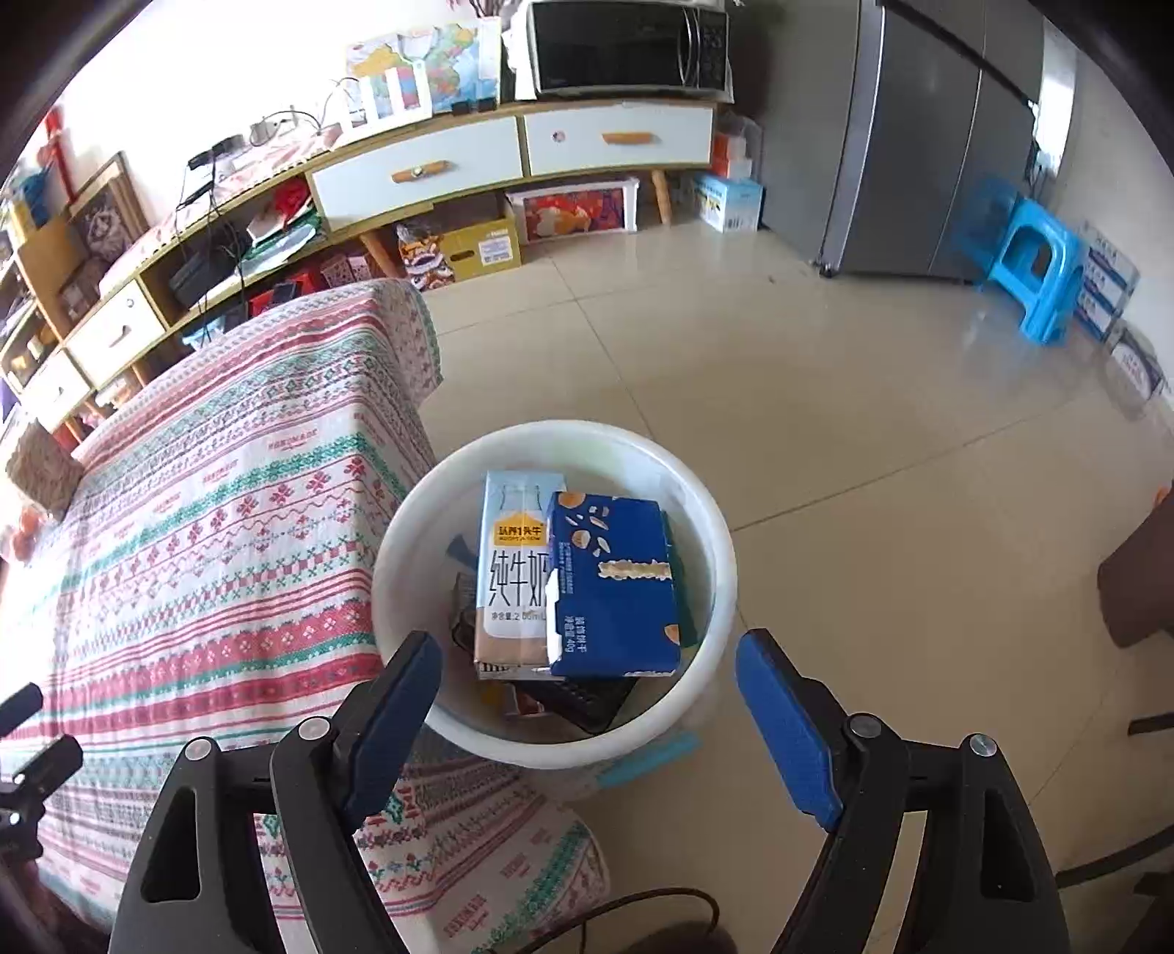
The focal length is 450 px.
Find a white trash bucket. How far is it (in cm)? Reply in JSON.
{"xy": [601, 459], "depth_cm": 26.9}
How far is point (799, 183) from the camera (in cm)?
81.5
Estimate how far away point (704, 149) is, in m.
0.83
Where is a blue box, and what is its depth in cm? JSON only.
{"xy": [609, 588], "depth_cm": 20.5}
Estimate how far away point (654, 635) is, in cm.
19.7
